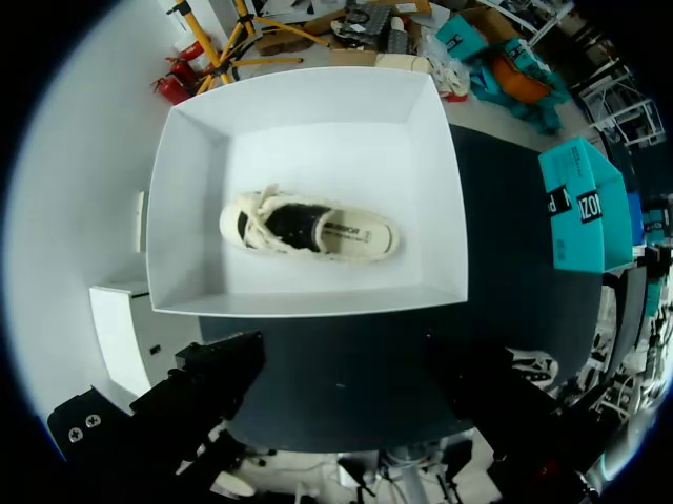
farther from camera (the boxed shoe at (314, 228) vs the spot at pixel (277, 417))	The spot at pixel (277, 417)
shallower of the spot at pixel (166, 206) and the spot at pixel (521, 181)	The spot at pixel (166, 206)
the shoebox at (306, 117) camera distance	31.7cm
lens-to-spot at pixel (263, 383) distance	34.5cm
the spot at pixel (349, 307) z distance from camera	23.5cm
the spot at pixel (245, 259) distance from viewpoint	34.2cm
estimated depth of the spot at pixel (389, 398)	34.8cm
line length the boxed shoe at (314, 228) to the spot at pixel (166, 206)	21.9cm
